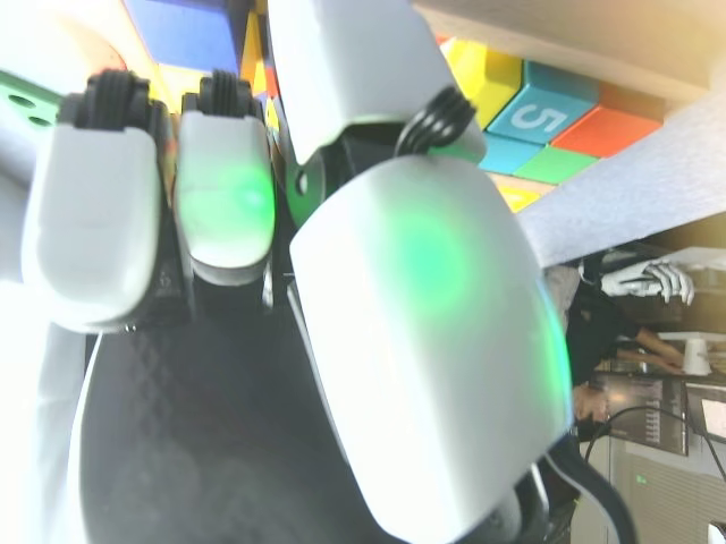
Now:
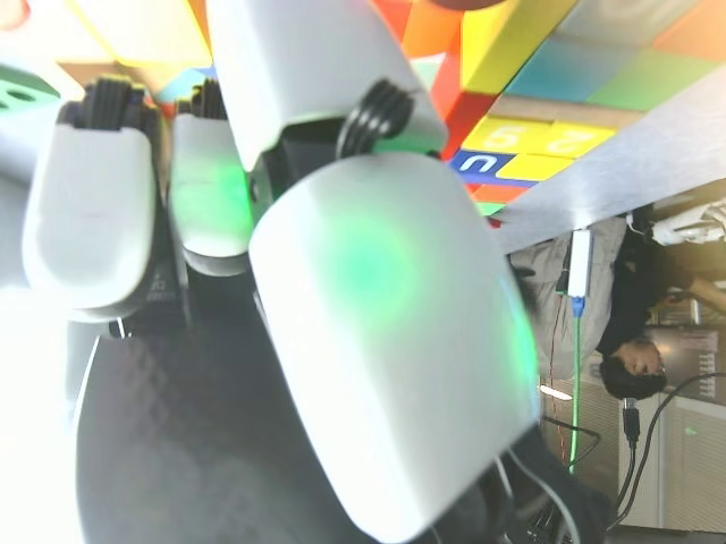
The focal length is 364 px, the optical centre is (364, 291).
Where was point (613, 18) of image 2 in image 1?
[521, 126]
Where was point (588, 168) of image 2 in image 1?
[531, 221]
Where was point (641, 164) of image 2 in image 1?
[573, 222]
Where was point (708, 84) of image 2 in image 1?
[612, 166]
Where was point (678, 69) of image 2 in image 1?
[572, 159]
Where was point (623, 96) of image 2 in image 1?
[539, 173]
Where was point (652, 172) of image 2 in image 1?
[584, 229]
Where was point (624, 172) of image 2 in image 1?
[561, 227]
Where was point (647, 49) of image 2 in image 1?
[548, 145]
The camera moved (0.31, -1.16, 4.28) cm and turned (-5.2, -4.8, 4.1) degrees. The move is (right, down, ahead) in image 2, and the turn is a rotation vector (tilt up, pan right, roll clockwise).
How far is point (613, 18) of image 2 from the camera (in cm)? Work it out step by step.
Same point in image 1: (521, 126)
Lens distortion: too large to triangulate
Estimated depth: about 9.7 cm
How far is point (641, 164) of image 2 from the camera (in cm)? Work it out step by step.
Same point in image 1: (573, 222)
Lens distortion: too large to triangulate
Estimated depth: about 28.6 cm
